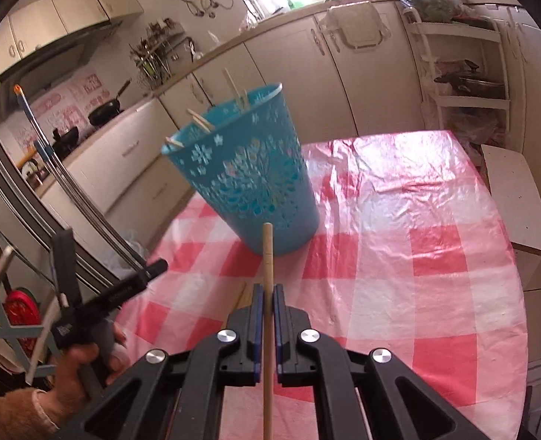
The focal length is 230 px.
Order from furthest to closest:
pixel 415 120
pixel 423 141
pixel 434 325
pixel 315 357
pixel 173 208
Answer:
pixel 173 208, pixel 415 120, pixel 423 141, pixel 434 325, pixel 315 357

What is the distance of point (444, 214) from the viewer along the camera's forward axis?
19.2 centimetres

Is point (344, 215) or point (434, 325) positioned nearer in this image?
point (434, 325)

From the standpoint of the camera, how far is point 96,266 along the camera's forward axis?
1.466 feet

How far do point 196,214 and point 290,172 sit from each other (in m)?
0.26

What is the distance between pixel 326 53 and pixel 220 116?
894 mm

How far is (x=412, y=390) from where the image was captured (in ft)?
0.15

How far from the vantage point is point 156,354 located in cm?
6.3

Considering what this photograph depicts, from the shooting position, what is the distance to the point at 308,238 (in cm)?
25.4

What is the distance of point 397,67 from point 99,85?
2.12 meters

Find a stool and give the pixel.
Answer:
(518, 202)

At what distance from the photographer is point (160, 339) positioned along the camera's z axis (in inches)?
9.09

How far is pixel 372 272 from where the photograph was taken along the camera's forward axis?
19.1cm

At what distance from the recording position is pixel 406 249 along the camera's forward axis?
0.626 ft

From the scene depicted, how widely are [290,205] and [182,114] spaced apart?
1.42 meters

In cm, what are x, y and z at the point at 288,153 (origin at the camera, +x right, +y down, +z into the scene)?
(1.6, -5.8, 19.2)

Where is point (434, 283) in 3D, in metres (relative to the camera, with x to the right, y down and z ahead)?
(0.140, 0.051, 0.153)

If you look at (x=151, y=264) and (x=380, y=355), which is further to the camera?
(x=151, y=264)

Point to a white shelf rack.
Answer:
(466,68)
